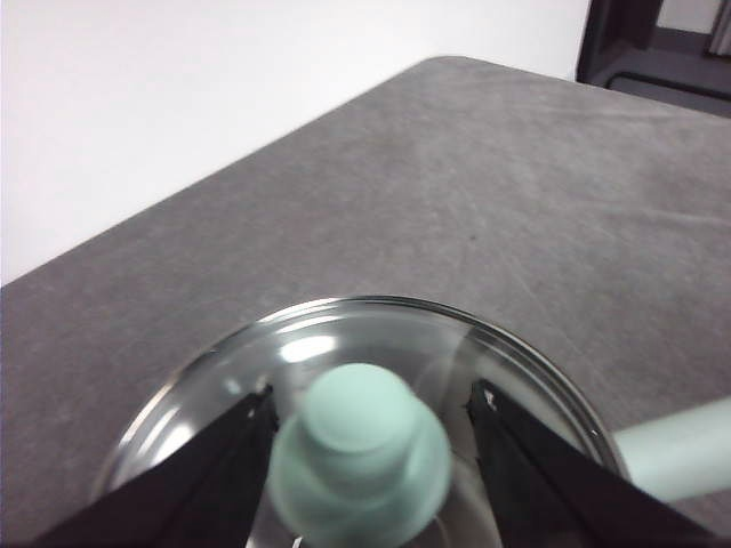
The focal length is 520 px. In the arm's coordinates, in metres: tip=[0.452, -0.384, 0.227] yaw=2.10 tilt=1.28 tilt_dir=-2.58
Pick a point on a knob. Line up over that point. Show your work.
Knob: at (360, 458)
Spot straight below the gripper: (374, 386)
Error right in the picture ≈ -0.004 m
Error up in the picture ≈ -0.017 m
Picture right, in the arm's axes = (cos(yaw), sin(yaw)) = (cos(2.10), sin(2.10)) = (-0.505, 0.863)
Picture up, in the arm's axes = (-sin(yaw), cos(yaw)) = (-0.863, -0.505)
Move = error right × picture right + error up × picture up = -0.004 × (-0.505, 0.863) + (-0.017) × (-0.863, -0.505) = (0.017, 0.005) m
Goal = tip + move = (0.452, -0.384) + (0.017, 0.005) = (0.469, -0.379) m
Distance to move = √(0.017² + 0.005²) = 0.018 m
Already lined up (within 0.02 m)? 0.018 < 0.02, so yes
